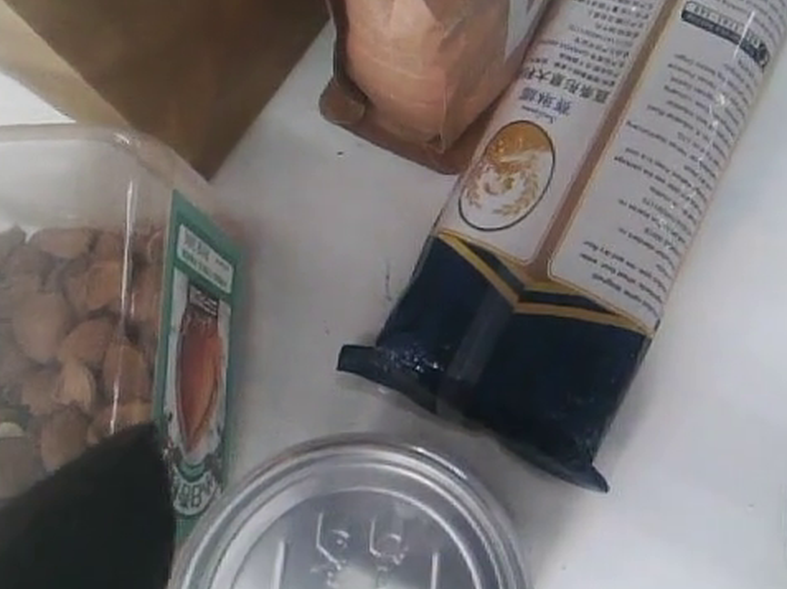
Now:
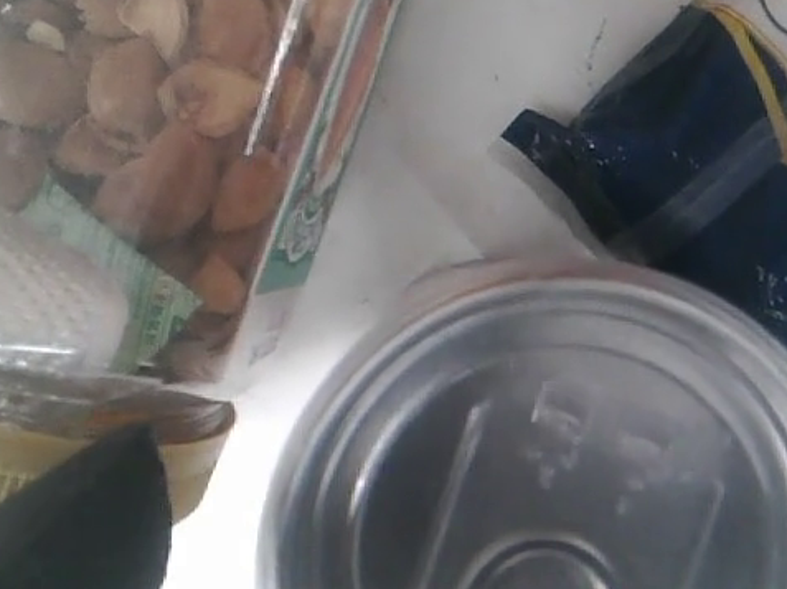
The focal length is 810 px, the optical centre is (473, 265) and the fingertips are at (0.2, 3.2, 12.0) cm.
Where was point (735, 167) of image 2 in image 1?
[484, 327]
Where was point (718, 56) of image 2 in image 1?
[447, 262]
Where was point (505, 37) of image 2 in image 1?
[323, 302]
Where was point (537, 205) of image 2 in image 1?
[387, 407]
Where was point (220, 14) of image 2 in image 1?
[113, 370]
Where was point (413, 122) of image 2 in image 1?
[278, 386]
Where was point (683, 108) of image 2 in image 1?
[436, 303]
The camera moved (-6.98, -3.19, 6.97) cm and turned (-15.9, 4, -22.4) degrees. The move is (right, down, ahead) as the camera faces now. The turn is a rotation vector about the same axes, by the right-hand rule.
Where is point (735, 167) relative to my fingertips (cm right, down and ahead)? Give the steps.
Same point in image 1: (484, 327)
Lens distortion: small
Without the rotation = (484, 327) rotated by (15.9, -4, 22.4) degrees = (447, 94)
Disparity in x = 447 − 735 = -288 px
Pixels from centre = 447 − 473 = -26 px
Depth = (focal length × move right − pixels from centre × move ahead) ÷ disparity = (810 × (-6.98) − (-26) × 6.97) ÷ (-288) = (-5653.8 − (-181.22)) ÷ (-288) = -5472.58 ÷ (-288) = 19.0 cm
Right of the camera = (x − centre x) × depth ÷ focal length = (735 − 473) × 19.0 ÷ 810 = 6.1 cm
Down from the camera = (y − centre y) × depth ÷ focal length = (167 − 265) × 19.0 ÷ 810 = -2.3 cm
Offset = (right, down, depth) − fingertips = (6.1, -2.3, 19.0) − (0.2, 3.2, 12.0) = (5.9, -5.5, 7.0) cm
Would closing now pinch that exact spot? no
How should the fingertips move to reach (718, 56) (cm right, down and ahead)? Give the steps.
Same point in image 1: (447, 262)
Lens distortion: small
Without the rotation = (447, 262) rotated by (15.9, -4, 22.4) degrees = (437, 15)
Disparity in x = 437 − 718 = -281 px
Pixels from centre = 437 − 473 = -36 px
Depth = (focal length × move right − pixels from centre × move ahead) ÷ disparity = (810 × (-6.98) − (-36) × 6.97) ÷ (-281) = (-5653.8 − (-250.92)) ÷ (-281) = -5402.88 ÷ (-281) = 19.2 cm
Right of the camera = (x − centre x) × depth ÷ focal length = (718 − 473) × 19.2 ÷ 810 = 5.8 cm
Down from the camera = (y − centre y) × depth ÷ focal length = (56 − 265) × 19.2 ÷ 810 = -5.0 cm
Offset = (right, down, depth) − fingertips = (5.8, -5.0, 19.2) − (0.2, 3.2, 12.0) = (5.6, -8.2, 7.2) cm
Would closing now pinch that exact spot? no
